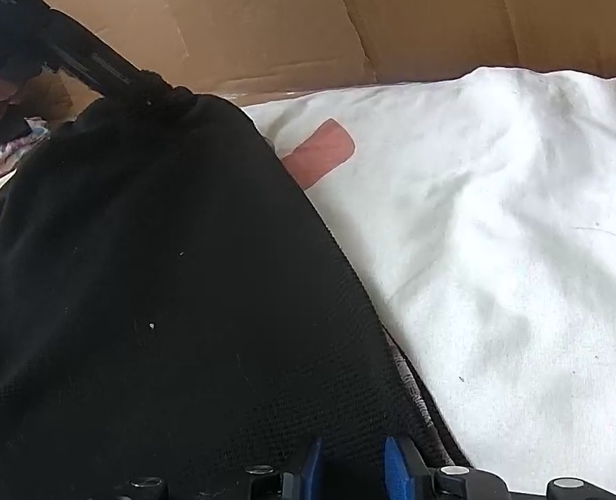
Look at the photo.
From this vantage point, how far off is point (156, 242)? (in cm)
21.0 centimeters
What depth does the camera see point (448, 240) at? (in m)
0.212 meters
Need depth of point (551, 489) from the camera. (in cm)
7.9 centimeters
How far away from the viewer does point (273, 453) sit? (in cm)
14.5 centimeters
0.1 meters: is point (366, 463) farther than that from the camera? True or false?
true
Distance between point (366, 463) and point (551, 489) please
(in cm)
6.5 centimeters
